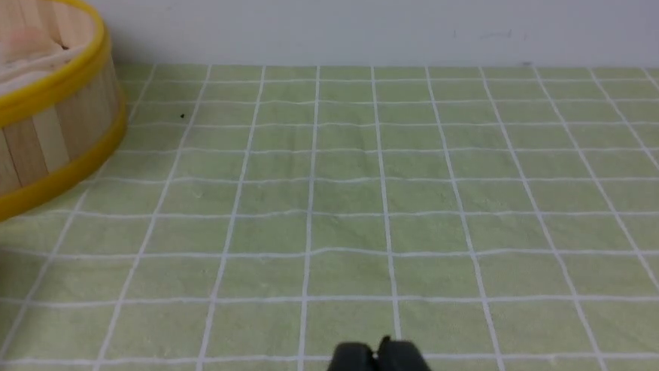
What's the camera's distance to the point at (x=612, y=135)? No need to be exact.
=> 49 cm
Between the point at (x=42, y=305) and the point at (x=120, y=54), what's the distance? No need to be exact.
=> 32 cm
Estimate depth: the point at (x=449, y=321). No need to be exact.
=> 34 cm
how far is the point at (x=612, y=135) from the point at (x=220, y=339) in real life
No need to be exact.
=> 33 cm
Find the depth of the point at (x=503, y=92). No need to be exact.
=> 56 cm
